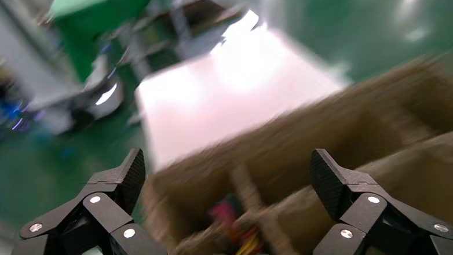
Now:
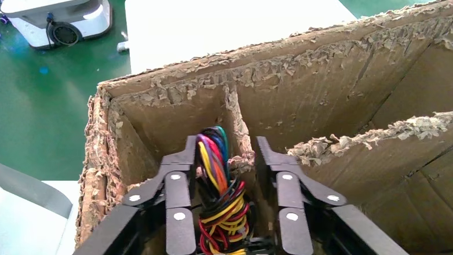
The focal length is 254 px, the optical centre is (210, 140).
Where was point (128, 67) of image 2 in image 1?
[141, 137]
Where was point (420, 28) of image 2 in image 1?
[358, 101]
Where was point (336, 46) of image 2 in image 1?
[302, 122]
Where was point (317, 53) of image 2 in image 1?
[290, 130]
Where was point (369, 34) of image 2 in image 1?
[323, 111]
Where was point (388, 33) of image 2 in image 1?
[337, 108]
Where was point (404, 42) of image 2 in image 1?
[350, 110]
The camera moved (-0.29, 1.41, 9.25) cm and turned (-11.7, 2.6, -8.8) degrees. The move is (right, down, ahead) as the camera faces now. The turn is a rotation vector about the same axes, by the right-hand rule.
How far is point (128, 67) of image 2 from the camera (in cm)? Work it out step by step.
Match in image 1: (141, 137)
Lens distortion: small
Without the rotation = (141, 137) rotated by (11.7, -2.6, 8.8) degrees = (132, 72)
Disparity in y = 72 - 67 = 5 px, too small to triangulate
Depth by eye ≈ 166.4 cm
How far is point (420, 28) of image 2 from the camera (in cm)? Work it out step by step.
Match in image 1: (358, 101)
Lens distortion: small
Without the rotation = (358, 101) rotated by (11.7, -2.6, 8.8) degrees = (357, 71)
Disparity in x = 357 - 420 = -63 px
Pixels from centre = 357 - 210 = 147 px
Depth = (focal length × move right - pixels from centre × move ahead) / disparity = (254 × (-0.29) - 147 × 9.25) / (-63) = (-73.66 - 1359.75) / (-63) = -1433.41 / (-63) = 22.8 cm
